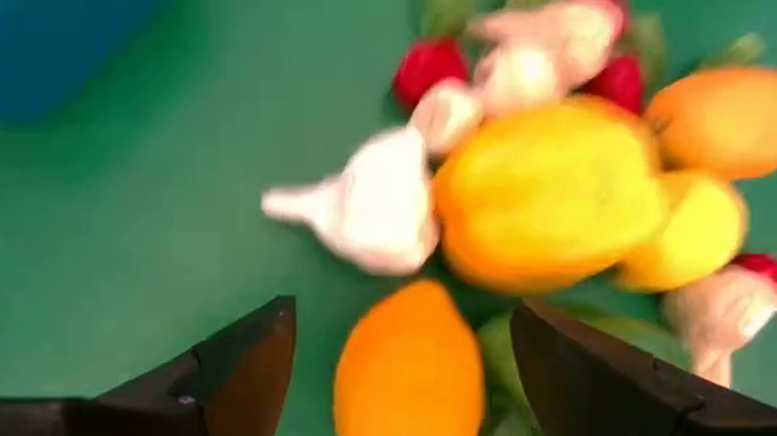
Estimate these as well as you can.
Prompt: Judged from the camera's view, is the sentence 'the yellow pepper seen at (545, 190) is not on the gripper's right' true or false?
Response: false

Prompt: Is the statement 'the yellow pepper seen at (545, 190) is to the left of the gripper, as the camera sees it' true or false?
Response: false

